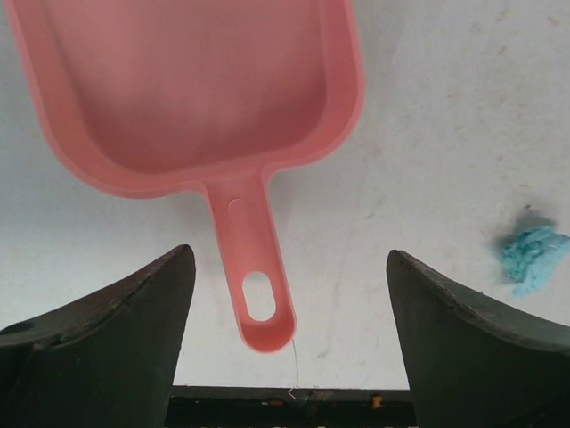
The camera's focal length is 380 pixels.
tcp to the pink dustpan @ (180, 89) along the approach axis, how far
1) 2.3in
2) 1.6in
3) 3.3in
3) 3.3in
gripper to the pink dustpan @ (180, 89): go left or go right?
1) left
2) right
1) left
